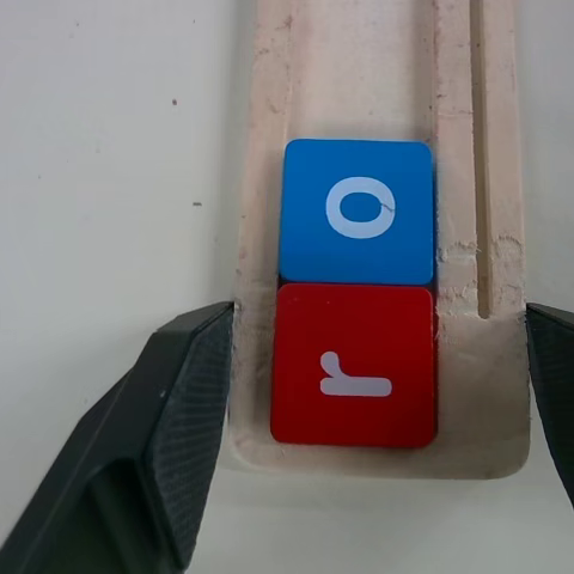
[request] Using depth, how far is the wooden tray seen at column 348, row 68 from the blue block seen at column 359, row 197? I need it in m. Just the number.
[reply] 0.038
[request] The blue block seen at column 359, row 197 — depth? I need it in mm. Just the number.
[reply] 99
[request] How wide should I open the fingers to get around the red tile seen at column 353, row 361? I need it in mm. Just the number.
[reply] 32
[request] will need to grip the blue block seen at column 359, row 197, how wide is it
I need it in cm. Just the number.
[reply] 3.1
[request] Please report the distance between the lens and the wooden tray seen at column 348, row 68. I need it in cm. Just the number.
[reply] 11.6
